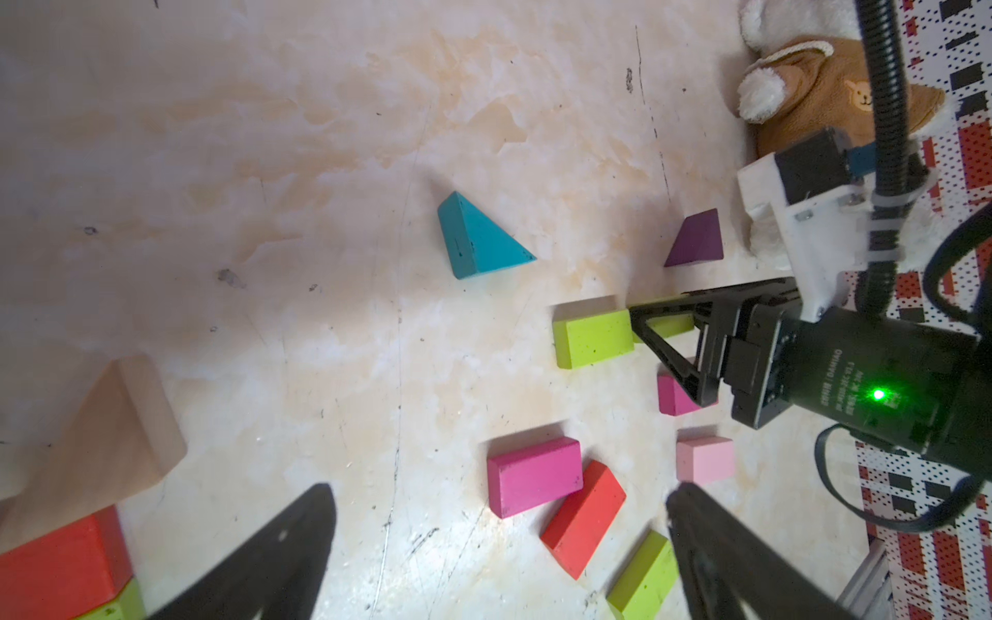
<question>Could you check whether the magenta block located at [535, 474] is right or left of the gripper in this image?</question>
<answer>right</answer>
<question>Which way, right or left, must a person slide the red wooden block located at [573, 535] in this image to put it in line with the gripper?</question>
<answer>left</answer>
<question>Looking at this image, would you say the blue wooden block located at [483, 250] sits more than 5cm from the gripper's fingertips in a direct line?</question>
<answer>Yes</answer>
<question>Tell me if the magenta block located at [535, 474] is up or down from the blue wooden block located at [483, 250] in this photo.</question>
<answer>down</answer>
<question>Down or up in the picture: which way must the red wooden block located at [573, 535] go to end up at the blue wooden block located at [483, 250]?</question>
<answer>up</answer>
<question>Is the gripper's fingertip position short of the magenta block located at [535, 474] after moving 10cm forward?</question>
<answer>No</answer>
